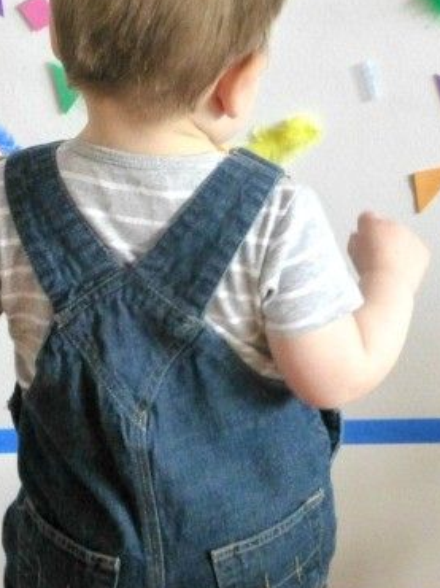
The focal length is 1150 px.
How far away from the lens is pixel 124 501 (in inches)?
31.5

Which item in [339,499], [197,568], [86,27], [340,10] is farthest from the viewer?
[339,499]

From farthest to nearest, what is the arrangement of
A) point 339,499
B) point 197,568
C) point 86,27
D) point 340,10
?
point 339,499
point 340,10
point 197,568
point 86,27

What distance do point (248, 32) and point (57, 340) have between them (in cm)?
24

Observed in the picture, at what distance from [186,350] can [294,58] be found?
0.37 metres

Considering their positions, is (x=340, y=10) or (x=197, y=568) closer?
(x=197, y=568)

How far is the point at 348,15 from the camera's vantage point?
3.34ft

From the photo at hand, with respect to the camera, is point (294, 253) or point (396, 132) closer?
point (294, 253)

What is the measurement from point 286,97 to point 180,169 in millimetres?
322

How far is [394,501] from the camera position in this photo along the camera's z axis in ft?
3.98

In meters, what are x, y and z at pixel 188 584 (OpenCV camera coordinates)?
(-0.02, 0.21, 0.83)

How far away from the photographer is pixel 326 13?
1.02 meters

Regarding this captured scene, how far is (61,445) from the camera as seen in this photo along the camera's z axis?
0.80 metres

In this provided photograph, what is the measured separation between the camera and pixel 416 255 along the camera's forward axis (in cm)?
87

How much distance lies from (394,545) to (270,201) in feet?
2.00

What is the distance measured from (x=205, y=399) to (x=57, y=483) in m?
0.13

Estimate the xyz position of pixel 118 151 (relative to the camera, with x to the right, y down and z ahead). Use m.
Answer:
(-0.07, -0.09, 0.75)

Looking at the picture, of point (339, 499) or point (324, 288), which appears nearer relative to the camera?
point (324, 288)

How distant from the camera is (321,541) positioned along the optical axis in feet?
2.91

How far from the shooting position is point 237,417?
805mm

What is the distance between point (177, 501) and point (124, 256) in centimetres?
18

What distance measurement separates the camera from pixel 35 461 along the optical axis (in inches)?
33.4

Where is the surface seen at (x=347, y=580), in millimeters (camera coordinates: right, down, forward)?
(141, 318, 1266)
